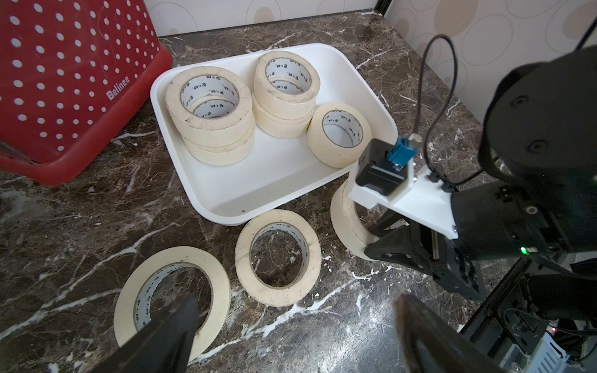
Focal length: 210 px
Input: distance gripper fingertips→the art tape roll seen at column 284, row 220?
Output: about 201 mm
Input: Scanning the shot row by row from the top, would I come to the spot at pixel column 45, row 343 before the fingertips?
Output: no
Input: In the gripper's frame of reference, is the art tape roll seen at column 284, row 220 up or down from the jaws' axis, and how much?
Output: down 87 mm
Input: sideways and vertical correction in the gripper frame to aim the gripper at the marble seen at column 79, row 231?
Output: left 281 mm / down 83 mm
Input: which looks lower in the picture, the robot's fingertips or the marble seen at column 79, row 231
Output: the robot's fingertips
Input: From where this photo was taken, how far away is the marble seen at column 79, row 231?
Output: about 270 mm
